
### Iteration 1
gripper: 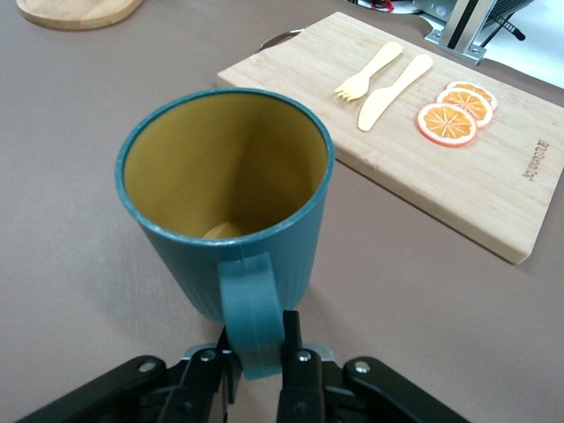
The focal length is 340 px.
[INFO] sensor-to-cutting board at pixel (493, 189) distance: 29cm
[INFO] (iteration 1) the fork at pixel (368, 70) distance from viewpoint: 37cm
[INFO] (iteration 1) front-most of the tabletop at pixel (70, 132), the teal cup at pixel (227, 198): the teal cup

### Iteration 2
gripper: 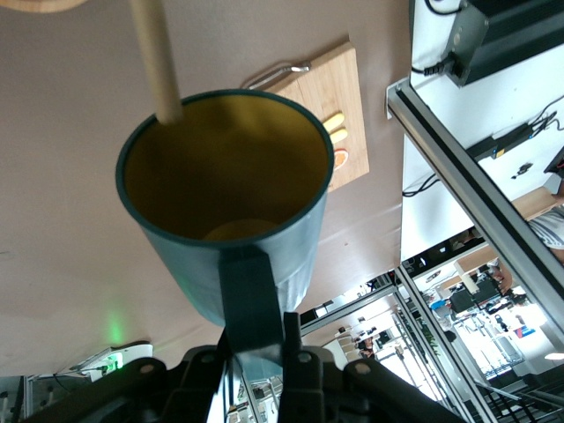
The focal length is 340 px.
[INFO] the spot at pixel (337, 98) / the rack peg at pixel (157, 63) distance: 42cm
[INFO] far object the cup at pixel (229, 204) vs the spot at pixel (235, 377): the cup at pixel (229, 204)
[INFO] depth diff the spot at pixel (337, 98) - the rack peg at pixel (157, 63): 38cm

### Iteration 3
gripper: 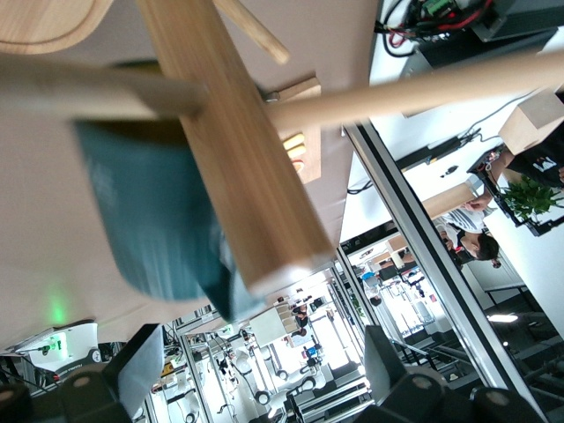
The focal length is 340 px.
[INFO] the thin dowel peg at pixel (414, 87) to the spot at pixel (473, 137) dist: 115cm

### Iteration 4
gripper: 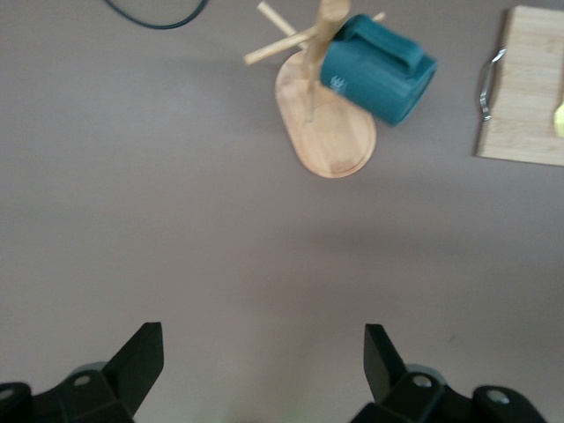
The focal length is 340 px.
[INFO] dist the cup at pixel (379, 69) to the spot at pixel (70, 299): 66cm
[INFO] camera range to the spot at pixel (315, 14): 55cm
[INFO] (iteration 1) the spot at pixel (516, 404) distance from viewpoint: 20cm
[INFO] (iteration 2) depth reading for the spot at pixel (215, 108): 15cm
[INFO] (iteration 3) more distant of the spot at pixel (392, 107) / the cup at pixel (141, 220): the cup at pixel (141, 220)
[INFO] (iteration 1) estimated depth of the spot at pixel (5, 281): 22cm
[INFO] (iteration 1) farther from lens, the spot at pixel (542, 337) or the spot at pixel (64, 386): the spot at pixel (542, 337)
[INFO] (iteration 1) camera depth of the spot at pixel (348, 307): 23cm
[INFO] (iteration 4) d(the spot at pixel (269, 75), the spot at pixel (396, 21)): 22cm
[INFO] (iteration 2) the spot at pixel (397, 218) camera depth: 109cm
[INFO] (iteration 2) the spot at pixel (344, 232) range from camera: 100cm
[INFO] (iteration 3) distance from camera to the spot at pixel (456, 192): 173cm
